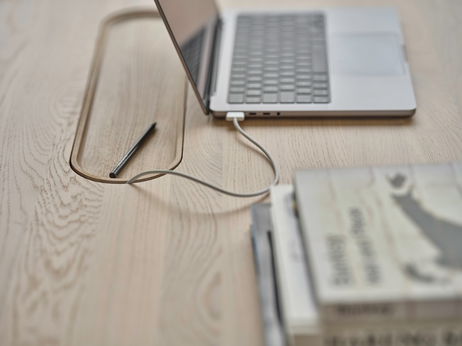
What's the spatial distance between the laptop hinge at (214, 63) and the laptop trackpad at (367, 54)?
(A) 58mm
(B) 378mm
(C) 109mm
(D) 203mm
D
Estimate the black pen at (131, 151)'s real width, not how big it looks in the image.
7mm
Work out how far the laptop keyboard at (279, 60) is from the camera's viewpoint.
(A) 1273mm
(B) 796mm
B
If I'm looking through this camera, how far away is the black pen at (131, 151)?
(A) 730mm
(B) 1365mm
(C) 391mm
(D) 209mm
A
